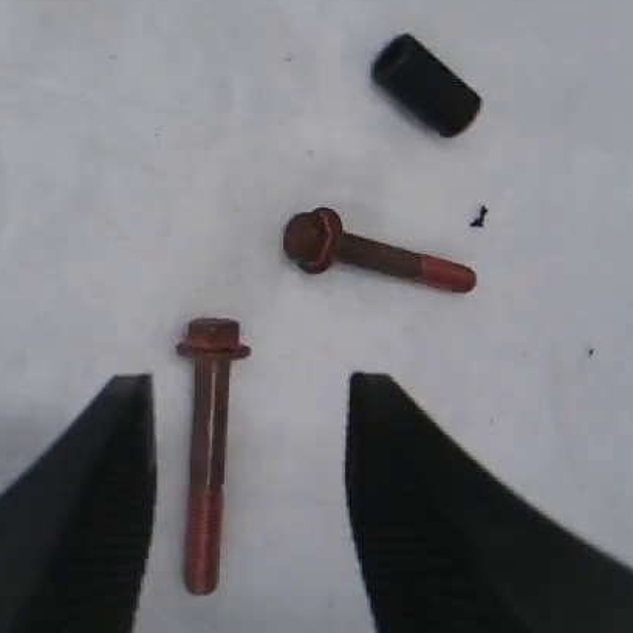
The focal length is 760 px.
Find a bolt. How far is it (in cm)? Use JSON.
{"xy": [212, 342], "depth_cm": 19.2}
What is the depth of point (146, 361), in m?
0.192
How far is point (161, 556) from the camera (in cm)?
19.4
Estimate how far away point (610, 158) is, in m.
0.271
